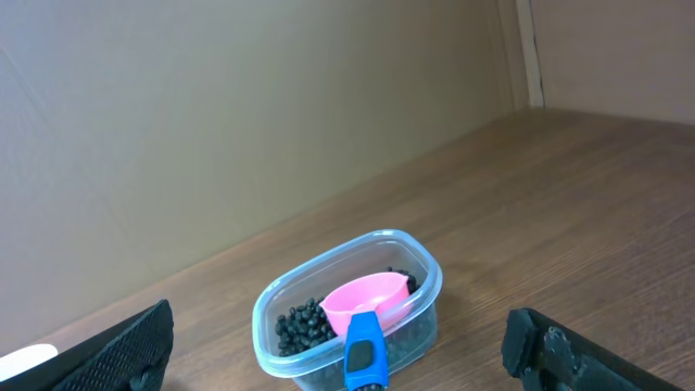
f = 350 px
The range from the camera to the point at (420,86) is 628 millimeters.
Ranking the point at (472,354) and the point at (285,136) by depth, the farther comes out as the point at (285,136).
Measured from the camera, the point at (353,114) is 612 millimeters away.
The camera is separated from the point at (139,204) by 568 millimeters.
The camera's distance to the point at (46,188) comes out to 526 millimeters.
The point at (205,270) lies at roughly 580 millimeters from the camera.
